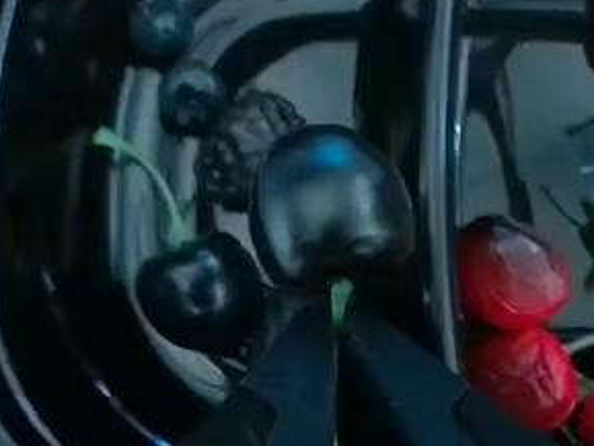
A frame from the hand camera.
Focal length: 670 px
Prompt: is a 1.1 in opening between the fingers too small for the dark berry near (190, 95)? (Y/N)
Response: N.

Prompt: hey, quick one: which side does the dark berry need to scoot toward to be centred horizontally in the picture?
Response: Right.

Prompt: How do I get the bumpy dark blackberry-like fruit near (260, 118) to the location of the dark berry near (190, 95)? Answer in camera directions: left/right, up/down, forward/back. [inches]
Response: Left 0.6 in, up 0.2 in, forward 0.0 in.

